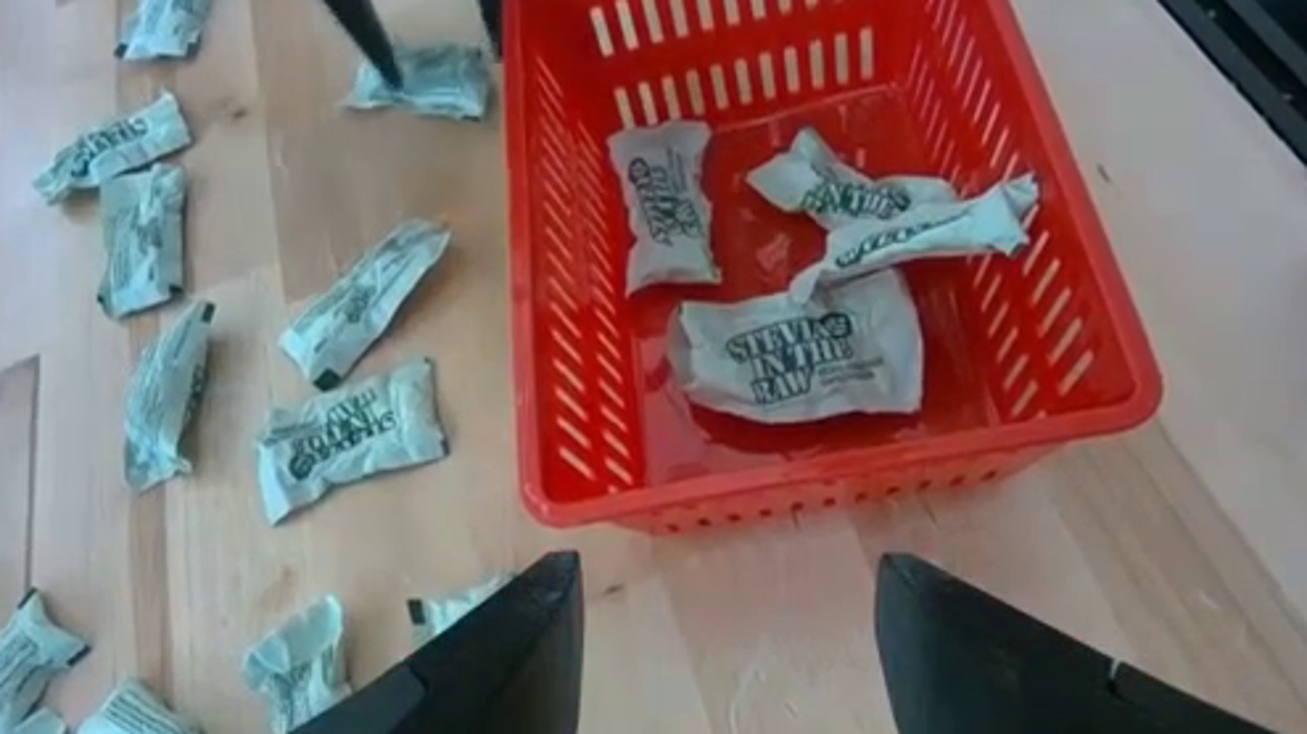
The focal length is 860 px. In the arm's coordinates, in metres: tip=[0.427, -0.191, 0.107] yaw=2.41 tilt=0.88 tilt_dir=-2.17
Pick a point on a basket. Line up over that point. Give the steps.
Basket: at (867, 48)
Where the gripper would land: (772, 729)
Offset right in the image ≈ 0.041 m
Offset up in the image ≈ 0.174 m
Image right, in the arm's axes = (cos(yaw), sin(yaw)) = (cos(2.41), sin(2.41)) = (-0.744, 0.668)
Image up, in the arm's axes = (-sin(yaw), cos(yaw)) = (-0.668, -0.744)
Move = offset right × image right + offset up × image up = 0.041 × (-0.744, 0.668) + 0.174 × (-0.668, -0.744) = (-0.147, -0.102) m
New position = tip + move = (0.427, -0.191) + (-0.147, -0.102) = (0.280, -0.293) m
Length of the move = √((-0.147)² + (-0.102)²) = 0.179 m
Already lined up (within 0.02 m)? 0.179 ≥ 0.02, so no
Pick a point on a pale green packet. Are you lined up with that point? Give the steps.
Pale green packet: at (138, 138)
Where the gripper would land: (772, 729)
Offset right in the image ≈ -0.209 m
Offset up in the image ≈ 0.209 m
Image right, in the arm's axes = (cos(yaw), sin(yaw)) = (cos(2.41), sin(2.41)) = (-0.744, 0.668)
Image up, in the arm's axes = (-sin(yaw), cos(yaw)) = (-0.668, -0.744)
Move = offset right × image right + offset up × image up = -0.209 × (-0.744, 0.668) + 0.209 × (-0.668, -0.744) = (0.016, -0.295) m
New position = tip + move = (0.427, -0.191) + (0.016, -0.295) = (0.443, -0.486) m
Length of the move = √(0.016² + (-0.295)²) = 0.295 m
Lined up (within 0.02 m)? 0.295 ≥ 0.02, so no
